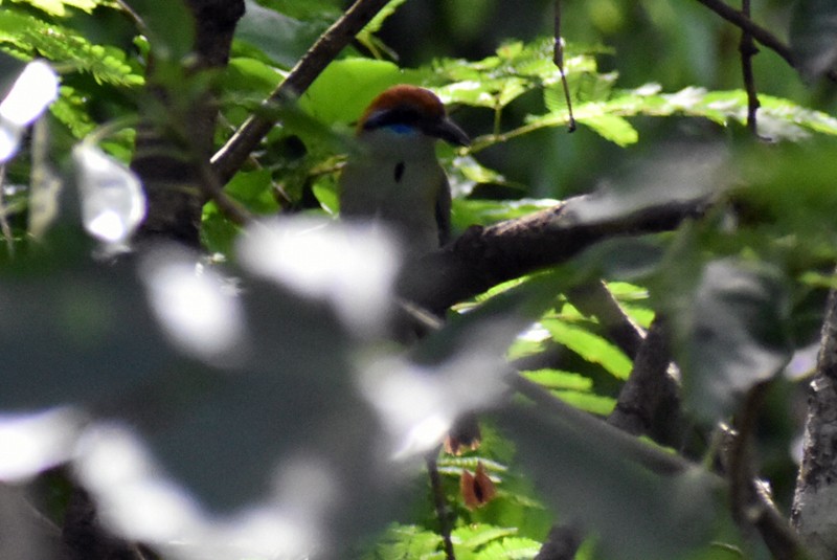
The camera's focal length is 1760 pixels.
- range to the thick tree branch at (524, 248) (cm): 103
